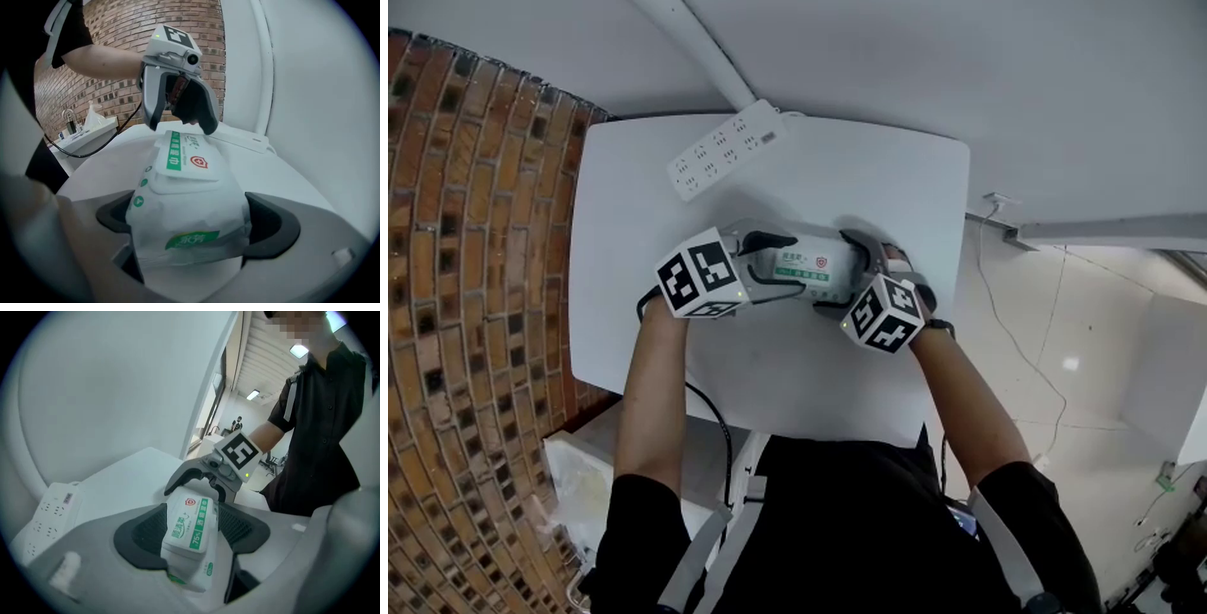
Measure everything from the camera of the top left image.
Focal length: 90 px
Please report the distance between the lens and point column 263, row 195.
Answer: 7 cm
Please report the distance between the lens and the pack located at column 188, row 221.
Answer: 6 cm
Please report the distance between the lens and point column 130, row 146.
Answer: 27 cm
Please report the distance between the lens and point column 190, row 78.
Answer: 12 cm
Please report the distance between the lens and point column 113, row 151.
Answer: 24 cm
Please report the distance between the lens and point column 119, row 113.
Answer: 57 cm
